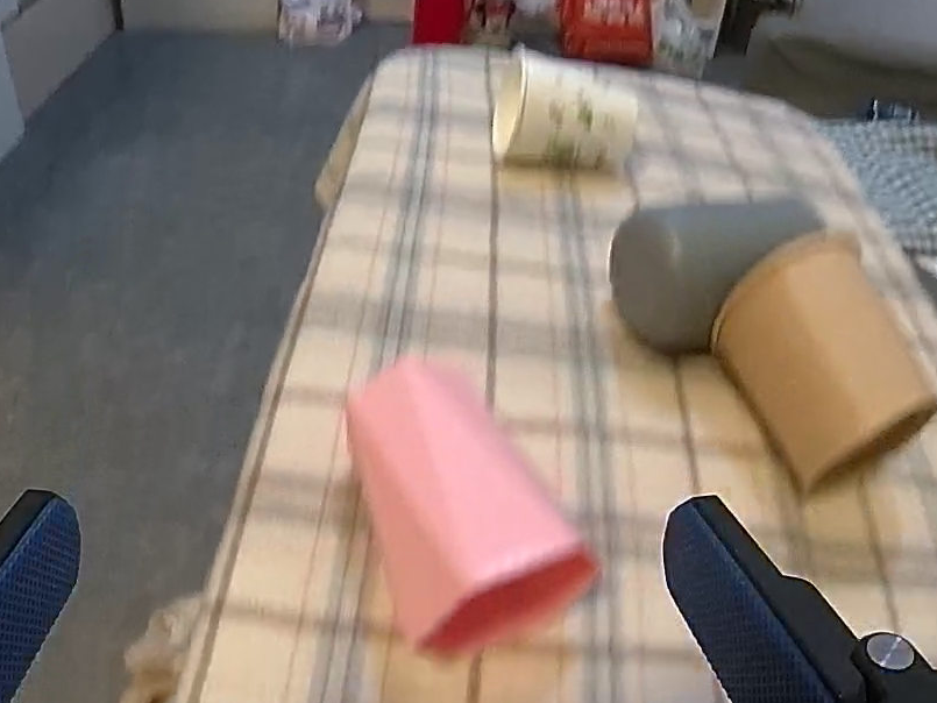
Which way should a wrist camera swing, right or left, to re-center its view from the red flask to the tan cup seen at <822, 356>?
Right.
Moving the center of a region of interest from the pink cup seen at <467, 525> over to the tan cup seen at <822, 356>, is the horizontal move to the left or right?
Right.
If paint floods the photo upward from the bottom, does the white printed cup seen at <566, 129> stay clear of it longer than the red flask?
No.
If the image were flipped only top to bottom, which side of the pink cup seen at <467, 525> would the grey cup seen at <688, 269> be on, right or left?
Right.
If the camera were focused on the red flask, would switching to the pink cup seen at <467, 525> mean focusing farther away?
No.
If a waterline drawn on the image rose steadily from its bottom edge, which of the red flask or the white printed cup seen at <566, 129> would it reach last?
The red flask.
